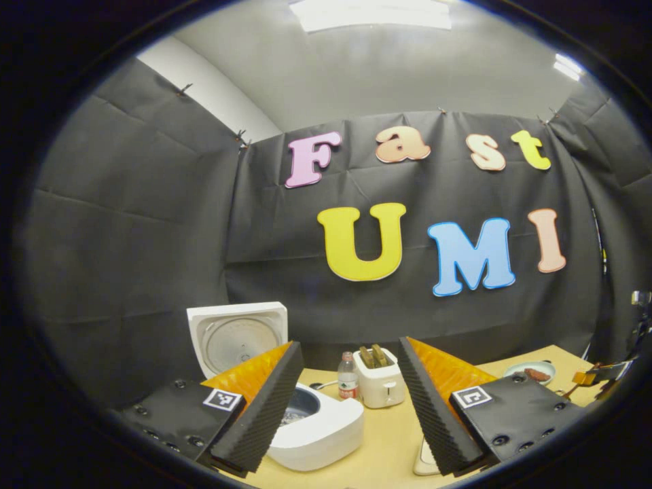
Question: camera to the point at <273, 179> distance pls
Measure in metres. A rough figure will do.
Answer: 1.08 metres

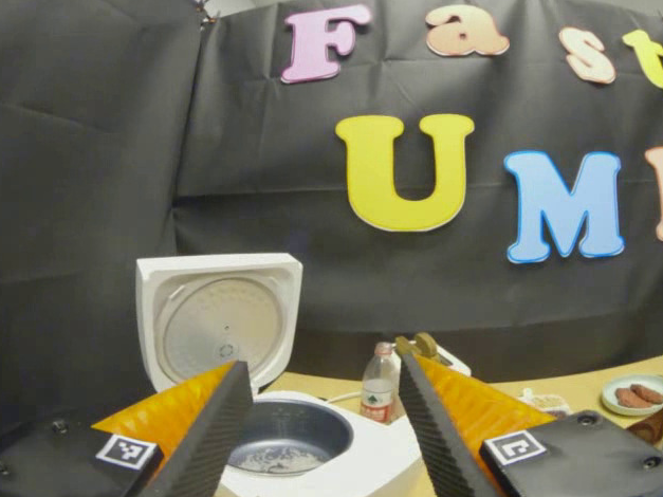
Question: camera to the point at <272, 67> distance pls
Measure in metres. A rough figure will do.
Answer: 0.93 metres

